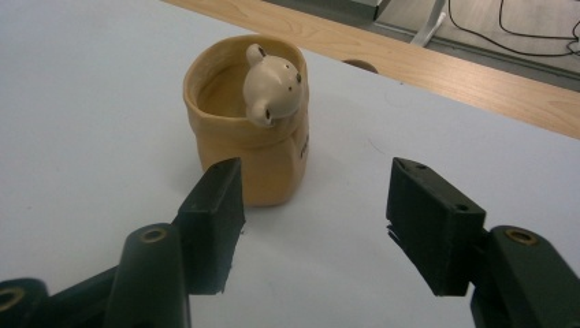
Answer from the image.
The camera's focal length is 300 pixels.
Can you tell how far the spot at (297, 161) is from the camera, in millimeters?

That's 177 millimeters.

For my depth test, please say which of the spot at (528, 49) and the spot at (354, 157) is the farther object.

The spot at (528, 49) is farther.

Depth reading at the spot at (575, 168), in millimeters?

Estimated at 210 millimeters.

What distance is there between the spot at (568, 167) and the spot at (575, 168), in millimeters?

My estimate is 4 millimeters.

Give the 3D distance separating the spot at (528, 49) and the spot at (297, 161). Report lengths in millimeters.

It comes to 1756 millimeters.

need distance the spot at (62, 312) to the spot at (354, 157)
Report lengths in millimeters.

Around 190 millimeters, point to point.

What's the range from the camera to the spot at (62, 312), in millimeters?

Approximately 58 millimeters.

